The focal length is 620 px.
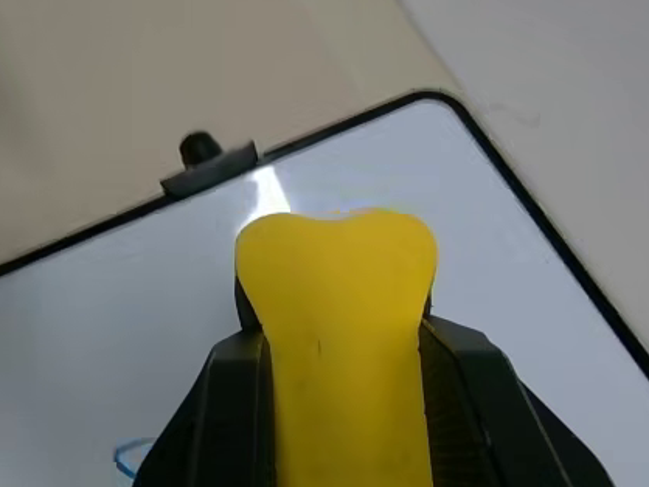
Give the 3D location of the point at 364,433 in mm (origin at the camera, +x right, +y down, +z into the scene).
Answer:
(6, 27, 85)

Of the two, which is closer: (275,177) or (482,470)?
(482,470)

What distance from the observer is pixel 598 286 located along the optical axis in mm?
180

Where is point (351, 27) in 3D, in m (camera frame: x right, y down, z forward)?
(0.010, -0.084, 0.247)

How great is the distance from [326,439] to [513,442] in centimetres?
2.7

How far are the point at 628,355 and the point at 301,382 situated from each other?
0.382ft

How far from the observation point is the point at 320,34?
0.803ft

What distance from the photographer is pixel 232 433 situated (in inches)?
2.60

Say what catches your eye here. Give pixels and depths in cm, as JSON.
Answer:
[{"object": "yellow eraser", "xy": [345, 383], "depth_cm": 8.9}]

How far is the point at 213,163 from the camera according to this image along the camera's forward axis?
0.193m

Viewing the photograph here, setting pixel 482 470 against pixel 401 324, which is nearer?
pixel 482 470

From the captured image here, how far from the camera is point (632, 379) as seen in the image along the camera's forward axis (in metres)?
0.163

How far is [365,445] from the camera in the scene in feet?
0.274

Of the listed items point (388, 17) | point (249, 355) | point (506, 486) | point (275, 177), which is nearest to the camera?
point (506, 486)

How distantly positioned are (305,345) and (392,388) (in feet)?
0.047

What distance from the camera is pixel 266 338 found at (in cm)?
9.1

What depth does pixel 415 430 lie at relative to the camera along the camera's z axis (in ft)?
0.281

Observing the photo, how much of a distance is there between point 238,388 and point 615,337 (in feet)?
0.435
